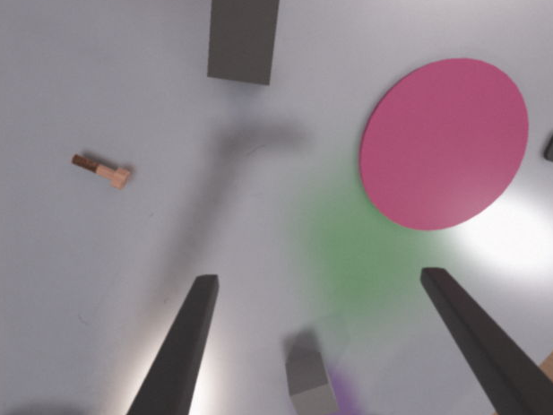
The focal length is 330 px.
Q: Given the bolt at x=103, y=170 and the block at x=242, y=37, return the one farther from the camera.
A: bolt
Q: From the camera, how far is the surface at x=247, y=102, in m? Number only.
A: 0.182
Q: Find the depth of the cube at x=310, y=387. (in m) Number only.
A: 0.225
Q: Which of the two, the surface at x=371, y=291 or the coaster at x=444, y=143, is further from the camera?
A: surface at x=371, y=291
Q: Which object has the greater depth, the surface at x=370, y=153 or the surface at x=306, y=410?
A: surface at x=306, y=410
